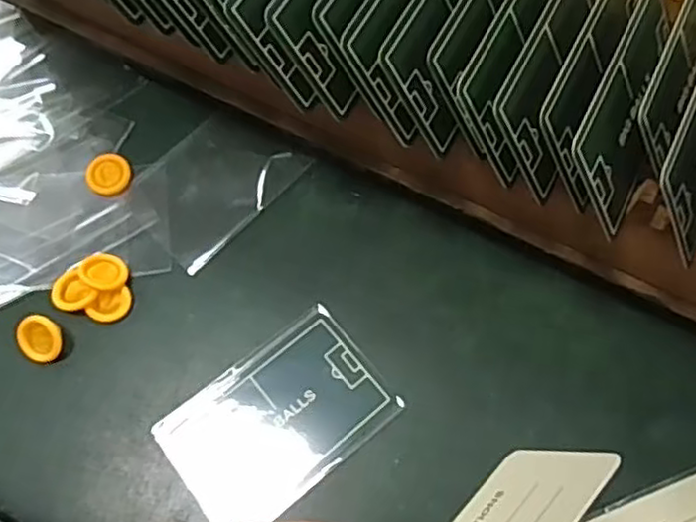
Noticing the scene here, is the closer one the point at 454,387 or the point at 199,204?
the point at 454,387

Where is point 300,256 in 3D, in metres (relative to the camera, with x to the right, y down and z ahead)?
(-0.022, -0.002, 0.318)

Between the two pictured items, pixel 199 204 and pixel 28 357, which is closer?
pixel 28 357

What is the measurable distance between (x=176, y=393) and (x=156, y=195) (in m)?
0.097

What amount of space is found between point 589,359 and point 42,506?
235 mm

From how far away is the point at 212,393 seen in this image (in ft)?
0.950

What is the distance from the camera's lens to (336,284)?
1.027 ft

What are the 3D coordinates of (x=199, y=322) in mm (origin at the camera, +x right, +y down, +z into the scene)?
(-67, 27, 306)

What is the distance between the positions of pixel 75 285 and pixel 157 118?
95 mm

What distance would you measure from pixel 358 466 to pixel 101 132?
0.204 m

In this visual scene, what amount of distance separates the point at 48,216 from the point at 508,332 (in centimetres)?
22.0

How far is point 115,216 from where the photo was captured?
0.326 metres

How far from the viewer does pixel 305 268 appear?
1.034ft

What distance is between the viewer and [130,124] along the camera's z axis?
34.3 cm

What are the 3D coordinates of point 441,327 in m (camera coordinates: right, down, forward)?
(0.042, 0.030, 0.300)

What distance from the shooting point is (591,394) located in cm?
28.3

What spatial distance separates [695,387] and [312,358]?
16.7cm

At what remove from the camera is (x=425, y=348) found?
296 millimetres

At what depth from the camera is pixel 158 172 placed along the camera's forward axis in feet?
1.099

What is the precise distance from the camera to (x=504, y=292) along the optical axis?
301mm
